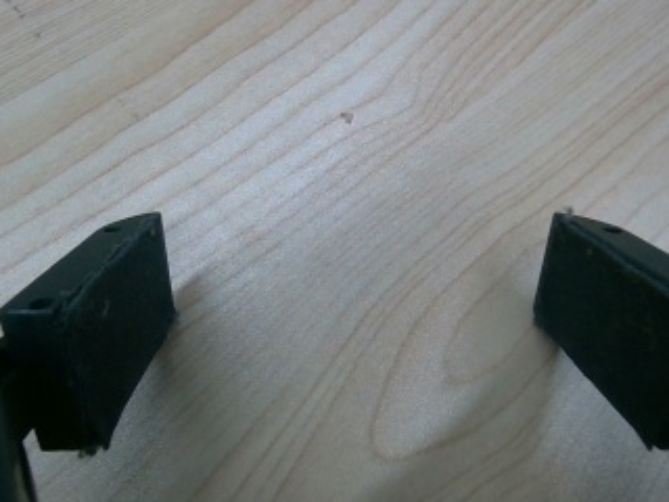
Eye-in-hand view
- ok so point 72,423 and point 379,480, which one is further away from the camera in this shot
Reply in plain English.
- Ranking point 72,423 and point 379,480 by depth, the farther comes out as point 379,480.
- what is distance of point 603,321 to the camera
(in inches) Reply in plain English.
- The camera sees point 603,321 at a depth of 3.1 inches.
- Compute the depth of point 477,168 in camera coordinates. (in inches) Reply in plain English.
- Along the camera's viewing axis, point 477,168 is 4.8 inches out.
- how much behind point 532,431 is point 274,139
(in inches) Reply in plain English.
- Relative to the camera, point 274,139 is deeper than point 532,431 by 1.1 inches.
